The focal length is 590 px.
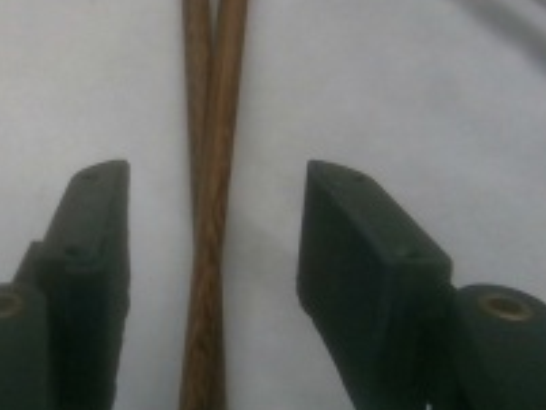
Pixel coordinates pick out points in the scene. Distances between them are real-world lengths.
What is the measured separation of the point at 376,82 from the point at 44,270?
105 millimetres

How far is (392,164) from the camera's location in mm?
151

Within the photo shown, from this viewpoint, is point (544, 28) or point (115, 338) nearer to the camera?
point (115, 338)

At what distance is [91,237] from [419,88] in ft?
0.337

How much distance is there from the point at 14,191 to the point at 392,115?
0.096 m

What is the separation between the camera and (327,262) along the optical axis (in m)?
0.094

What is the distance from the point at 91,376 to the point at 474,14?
12.9cm

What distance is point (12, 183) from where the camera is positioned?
14.1cm

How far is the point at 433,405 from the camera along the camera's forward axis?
75mm

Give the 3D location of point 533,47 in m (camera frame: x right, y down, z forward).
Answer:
(0.062, -0.039, 0.156)

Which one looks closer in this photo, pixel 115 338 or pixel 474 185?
pixel 115 338

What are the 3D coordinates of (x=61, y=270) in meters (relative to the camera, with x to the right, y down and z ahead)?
(-0.026, 0.008, 0.069)

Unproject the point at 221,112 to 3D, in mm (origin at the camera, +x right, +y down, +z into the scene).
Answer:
(-13, -22, 142)

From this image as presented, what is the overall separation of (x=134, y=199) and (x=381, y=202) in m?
0.073

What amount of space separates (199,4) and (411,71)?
5.5cm

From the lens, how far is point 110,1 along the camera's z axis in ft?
0.481

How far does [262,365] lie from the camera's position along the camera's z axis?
0.474 feet

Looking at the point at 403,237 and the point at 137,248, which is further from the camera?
the point at 137,248

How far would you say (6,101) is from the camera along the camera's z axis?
14.2 cm

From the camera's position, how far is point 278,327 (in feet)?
0.477

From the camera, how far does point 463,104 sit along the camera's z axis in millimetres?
153
